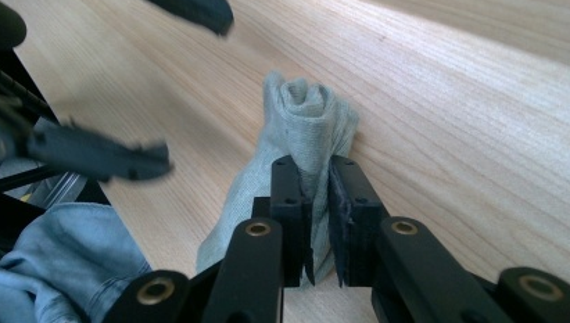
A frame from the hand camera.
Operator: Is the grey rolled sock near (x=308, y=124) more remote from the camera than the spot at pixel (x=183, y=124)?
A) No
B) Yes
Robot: A) No
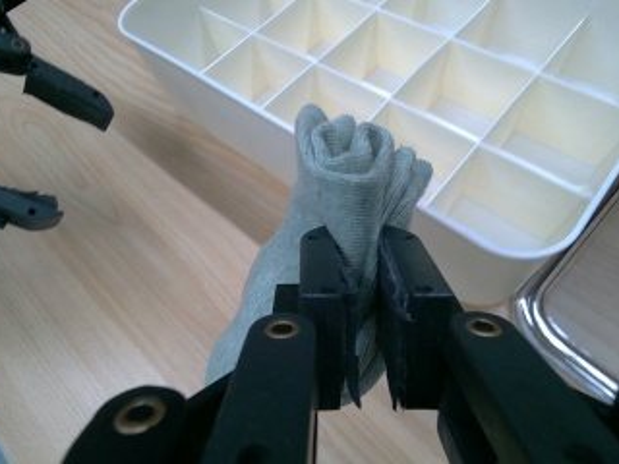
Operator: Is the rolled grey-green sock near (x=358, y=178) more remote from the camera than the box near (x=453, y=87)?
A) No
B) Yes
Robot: A) No
